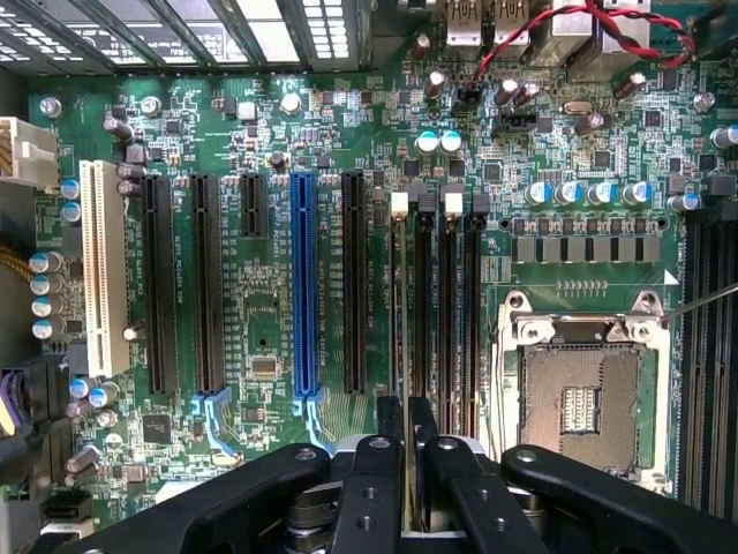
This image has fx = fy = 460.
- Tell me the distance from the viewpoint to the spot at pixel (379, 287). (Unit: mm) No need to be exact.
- ~192 millimeters.
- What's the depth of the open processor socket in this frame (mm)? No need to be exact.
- ~193 millimeters.
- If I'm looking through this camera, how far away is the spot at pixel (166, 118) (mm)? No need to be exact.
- ~189 millimeters.
